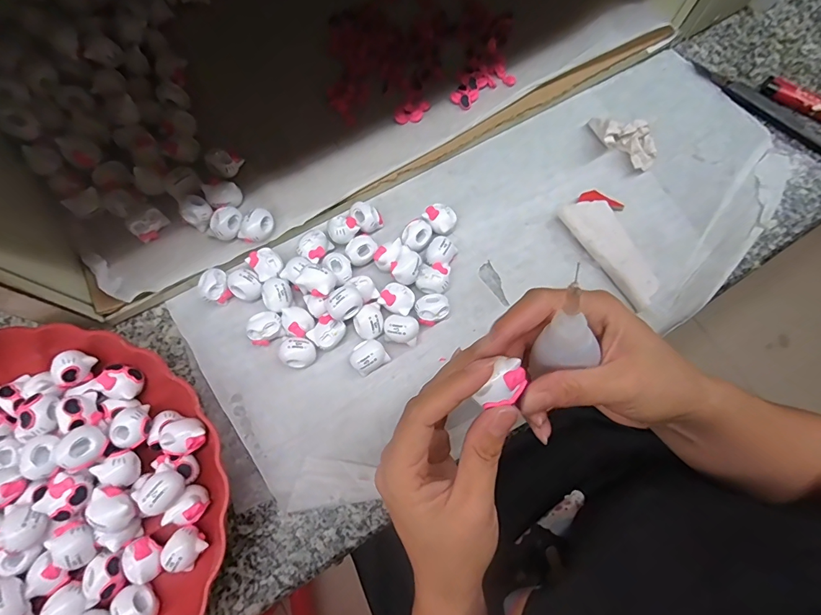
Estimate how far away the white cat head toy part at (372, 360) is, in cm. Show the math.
Endpoints: (351, 366), (384, 346)
True span ≈ 2.7 cm
Apparent span = √((384 - 351)² + (366 - 346)²) = 39 px
Focal length ≈ 410 px
Distance = focal length × true span / apparent span = 410 × 2.7 / 39 = 28.4 cm
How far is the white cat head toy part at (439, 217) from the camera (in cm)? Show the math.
Endpoints: (430, 204), (451, 232)
True span ≈ 2.8 cm
Apparent span = √((451 - 430)² + (232 - 204)²) = 35 px
Distance = focal length × true span / apparent span = 410 × 2.8 / 35 = 32.8 cm
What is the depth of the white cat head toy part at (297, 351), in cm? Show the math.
Endpoints: (277, 352), (316, 352)
True span ≈ 2.8 cm
Apparent span = 316 - 277 = 39 px
Distance = focal length × true span / apparent span = 410 × 2.8 / 39 = 29.4 cm
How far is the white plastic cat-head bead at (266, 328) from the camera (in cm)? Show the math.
Endpoints: (246, 328), (282, 328)
True span ≈ 2.6 cm
Apparent span = 282 - 246 = 36 px
Distance = focal length × true span / apparent span = 410 × 2.6 / 36 = 29.6 cm
